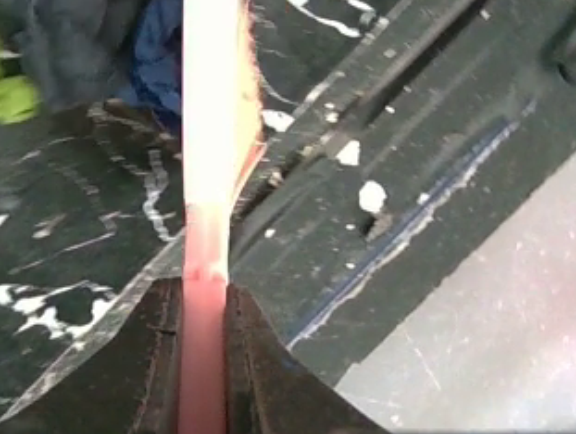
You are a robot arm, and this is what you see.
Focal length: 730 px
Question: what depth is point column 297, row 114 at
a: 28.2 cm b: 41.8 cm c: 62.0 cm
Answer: a

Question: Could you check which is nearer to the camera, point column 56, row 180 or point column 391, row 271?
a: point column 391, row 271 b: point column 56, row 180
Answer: b

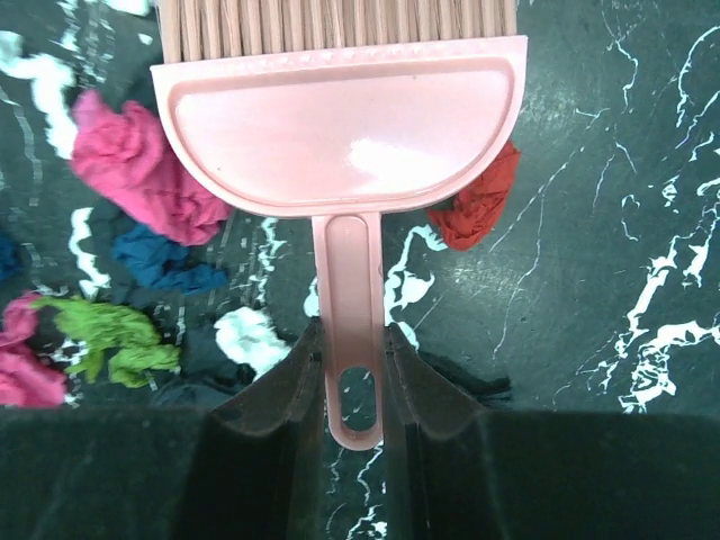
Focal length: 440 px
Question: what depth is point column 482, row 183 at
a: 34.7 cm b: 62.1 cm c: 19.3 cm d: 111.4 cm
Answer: c

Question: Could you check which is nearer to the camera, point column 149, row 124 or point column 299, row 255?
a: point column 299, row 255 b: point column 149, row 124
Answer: b

